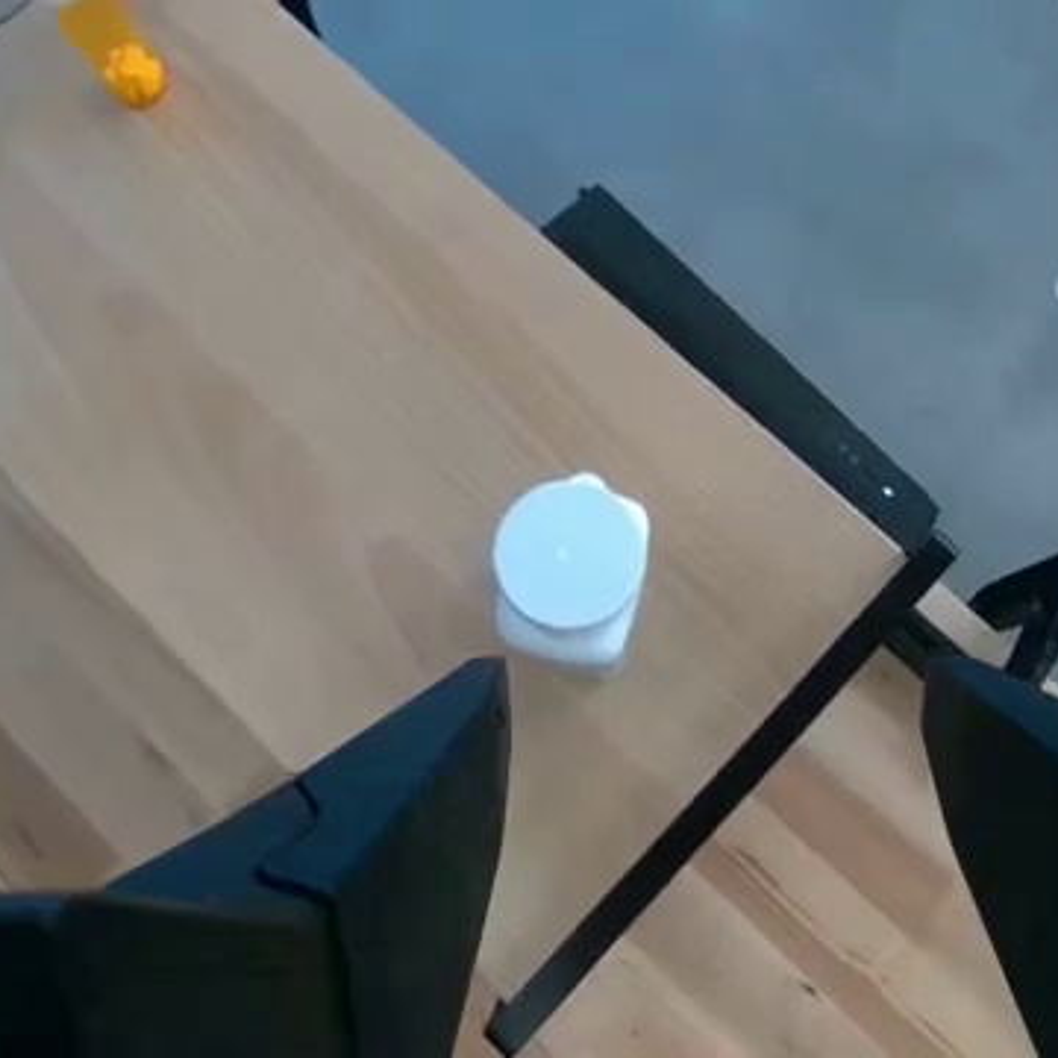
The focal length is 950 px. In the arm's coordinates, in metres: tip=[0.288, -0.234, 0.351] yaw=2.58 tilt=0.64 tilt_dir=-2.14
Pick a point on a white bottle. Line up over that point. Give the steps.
White bottle: pixel (574, 527)
Spot straight below the gripper: (675, 767)
Offset right in the picture ≈ -0.028 m
Offset up in the picture ≈ 0.057 m
Picture right, in the arm's axes = (cos(yaw), sin(yaw)) = (cos(2.58), sin(2.58)) = (-0.846, 0.533)
Picture up, in the arm's axes = (-sin(yaw), cos(yaw)) = (-0.533, -0.846)
Move = offset right × picture right + offset up × picture up = -0.028 × (-0.846, 0.533) + 0.057 × (-0.533, -0.846) = (-0.007, -0.063) m
New position = tip + move = (0.288, -0.234) + (-0.007, -0.063) = (0.281, -0.297) m
Distance to move = √((-0.007)² + (-0.063)²) = 0.063 m
Already lined up (within 0.02 m)? 0.063 ≥ 0.02, so no
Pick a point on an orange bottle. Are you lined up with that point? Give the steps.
Orange bottle: pixel (110, 48)
Spot straight below the gripper: (675, 767)
Offset right in the picture ≈ -0.204 m
Offset up in the picture ≈ 0.249 m
Picture right, in the arm's axes = (cos(yaw), sin(yaw)) = (cos(2.58), sin(2.58)) = (-0.846, 0.533)
Picture up, in the arm's axes = (-sin(yaw), cos(yaw)) = (-0.533, -0.846)
Move = offset right × picture right + offset up × picture up = -0.204 × (-0.846, 0.533) + 0.249 × (-0.533, -0.846) = (0.040, -0.319) m
New position = tip + move = (0.288, -0.234) + (0.040, -0.319) = (0.328, -0.553) m
Distance to move = √(0.040² + (-0.319)²) = 0.321 m
Lined up (within 0.02 m)? 0.321 ≥ 0.02, so no
